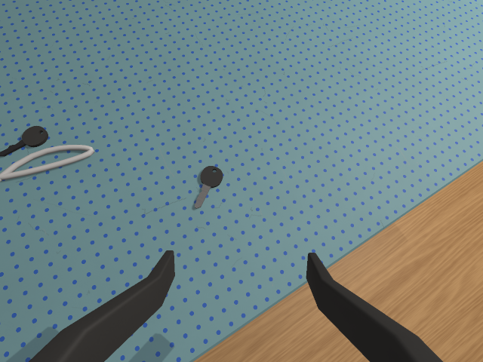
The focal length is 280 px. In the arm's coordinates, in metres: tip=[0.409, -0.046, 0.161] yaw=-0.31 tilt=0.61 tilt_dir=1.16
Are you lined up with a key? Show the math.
Key: at (208, 182)
Where the gripper would land if it went straight down: (233, 272)
Error right in the image ≈ -0.026 m
Error up in the image ≈ 0.081 m
Image right, in the arm's axes = (cos(yaw), sin(yaw)) = (cos(-0.31), sin(-0.31)) = (0.952, -0.305)
Image up, in the arm's axes = (-sin(yaw), cos(yaw)) = (0.305, 0.952)
Move = error right × image right + error up × image up = -0.026 × (0.952, -0.305) + 0.081 × (0.305, 0.952) = (0.000, 0.085) m
Target = tip + move = (0.409, -0.046) + (0.000, 0.085) = (0.409, 0.039) m
Distance to move = √(0.000² + 0.085²) = 0.085 m
Lined up (within 0.02 m)? 0.085 ≥ 0.02, so no
